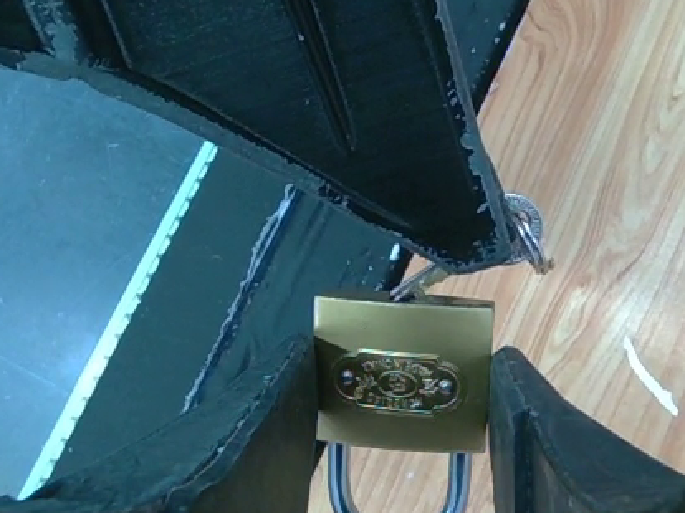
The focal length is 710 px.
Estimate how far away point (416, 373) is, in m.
0.14
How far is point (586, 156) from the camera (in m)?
0.30
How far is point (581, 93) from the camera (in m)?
0.31
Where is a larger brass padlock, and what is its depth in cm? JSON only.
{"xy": [402, 351], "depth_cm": 14.0}
